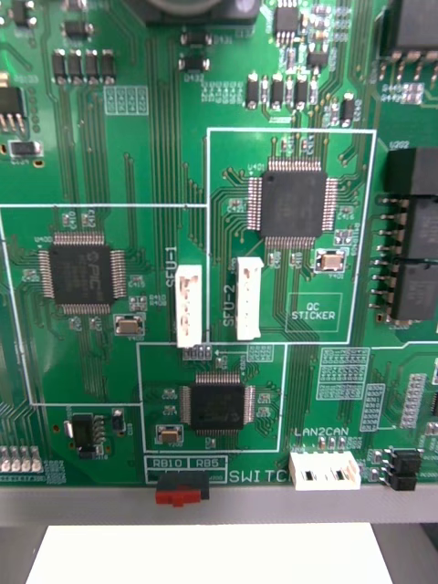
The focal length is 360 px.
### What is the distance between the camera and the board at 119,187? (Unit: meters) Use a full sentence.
The distance between the lens and the board at 119,187 is 0.055 m.

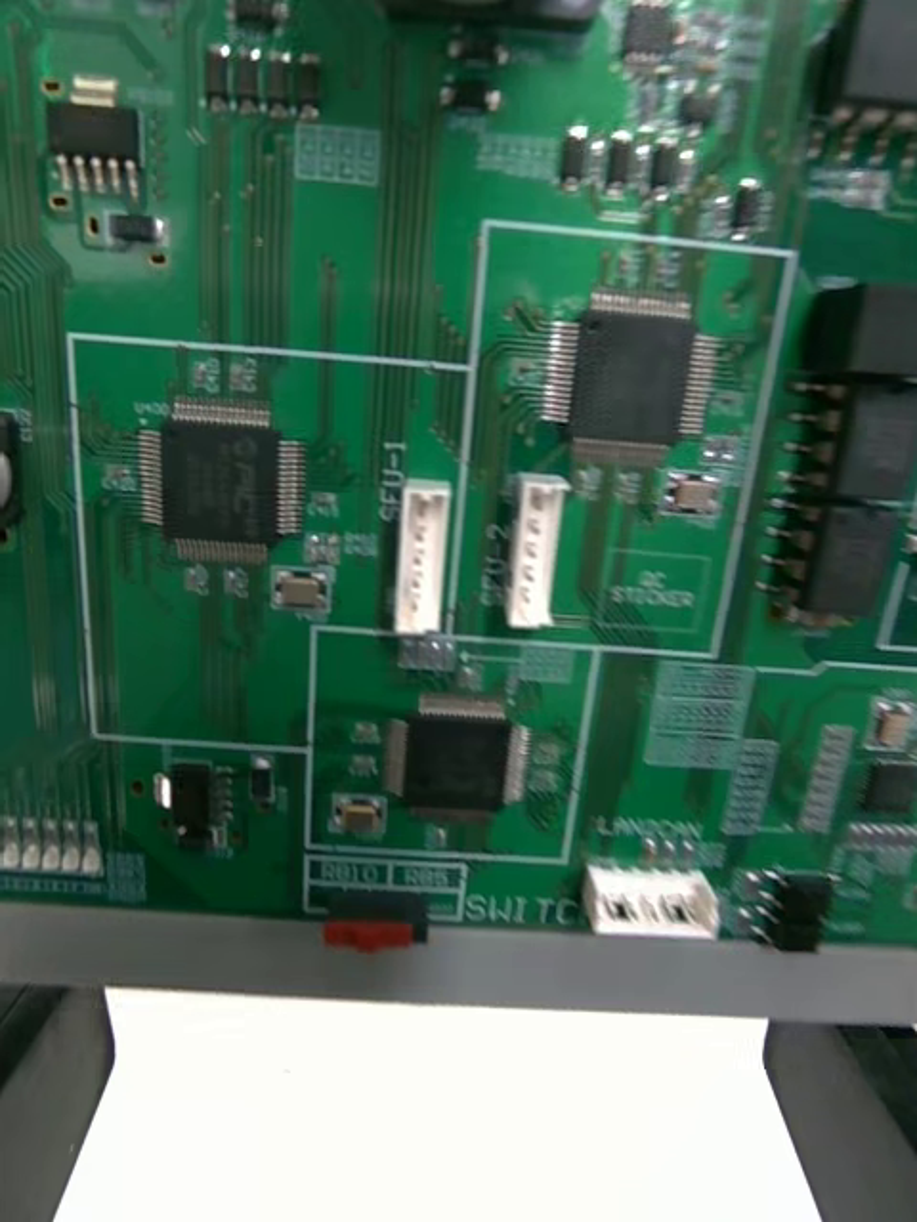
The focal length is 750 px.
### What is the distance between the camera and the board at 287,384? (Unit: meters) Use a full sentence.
The distance between the lens and the board at 287,384 is 0.062 m.

